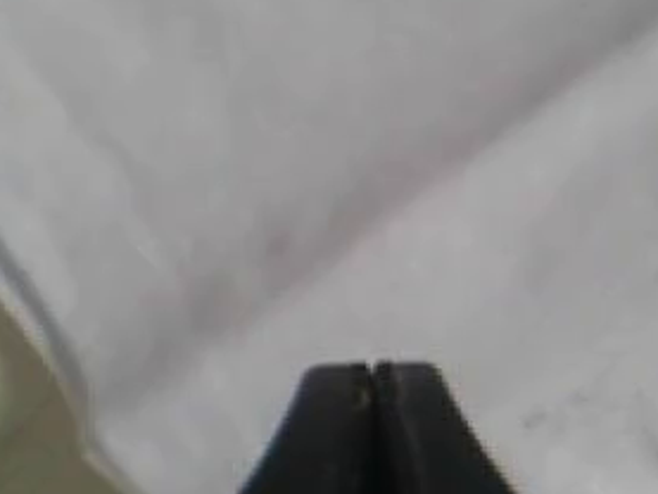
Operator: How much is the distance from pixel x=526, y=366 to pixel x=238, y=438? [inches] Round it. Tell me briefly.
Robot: The straight-line distance between pixel x=526, y=366 and pixel x=238, y=438 is 2in.
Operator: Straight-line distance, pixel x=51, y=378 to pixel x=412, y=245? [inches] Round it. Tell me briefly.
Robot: In the real scene, pixel x=51, y=378 and pixel x=412, y=245 are separated by 3in, point to point.
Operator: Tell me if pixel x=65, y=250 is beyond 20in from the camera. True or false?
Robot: false
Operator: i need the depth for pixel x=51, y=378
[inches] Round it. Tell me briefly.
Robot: The camera is separated from pixel x=51, y=378 by 8in.
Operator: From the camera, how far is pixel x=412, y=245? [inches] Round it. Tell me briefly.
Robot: Measured from the camera, pixel x=412, y=245 is 8in away.
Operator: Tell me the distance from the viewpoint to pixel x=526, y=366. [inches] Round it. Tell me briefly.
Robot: Looking through the camera, pixel x=526, y=366 is about 8in away.
